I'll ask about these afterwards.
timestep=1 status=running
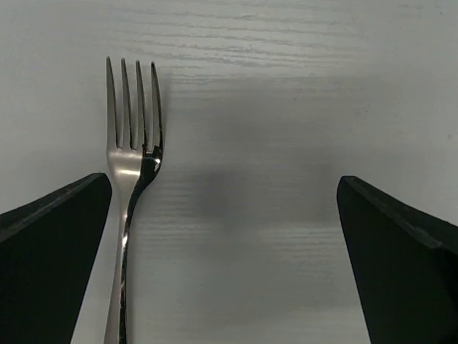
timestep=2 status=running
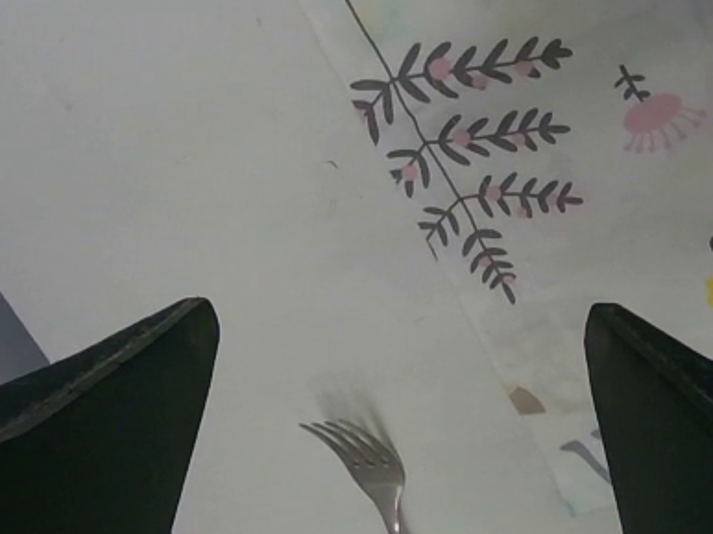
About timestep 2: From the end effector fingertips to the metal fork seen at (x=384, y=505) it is 20.7 centimetres.
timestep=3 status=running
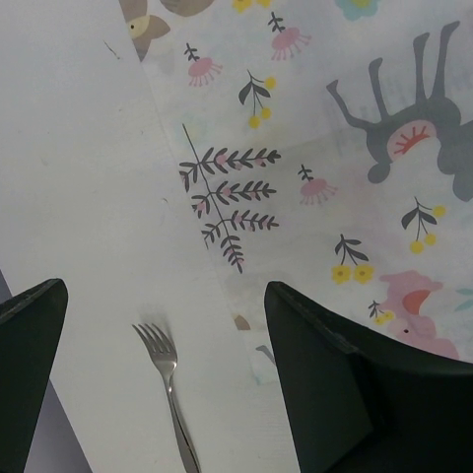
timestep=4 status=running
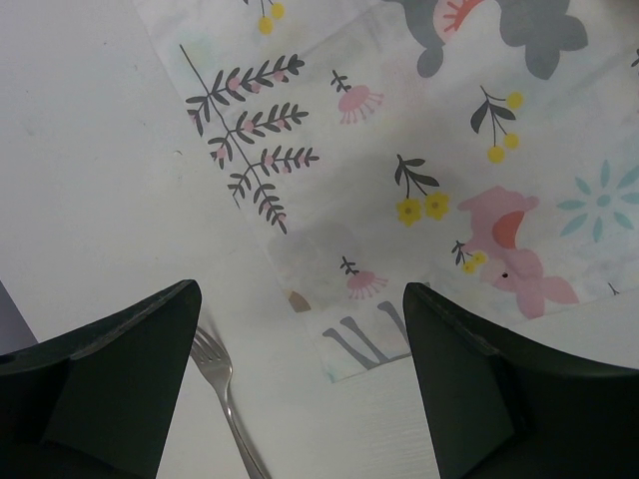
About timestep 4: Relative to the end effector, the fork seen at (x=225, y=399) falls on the left.
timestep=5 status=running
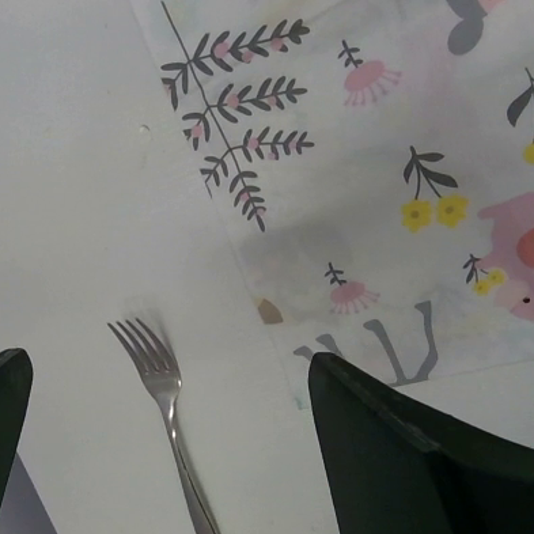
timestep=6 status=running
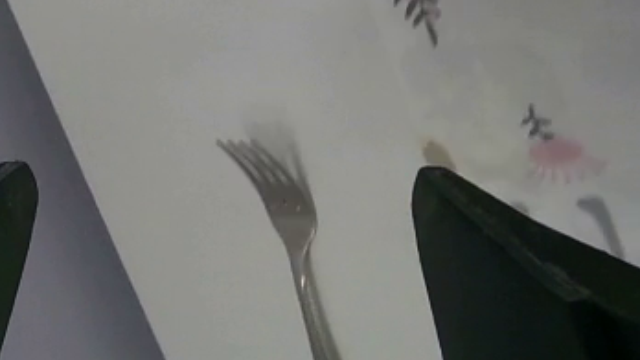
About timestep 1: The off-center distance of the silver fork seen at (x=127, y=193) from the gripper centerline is 4.7 centimetres to the left.
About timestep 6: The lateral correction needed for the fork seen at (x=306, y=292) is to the right.
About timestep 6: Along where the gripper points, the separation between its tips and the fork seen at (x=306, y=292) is 5.8 centimetres.
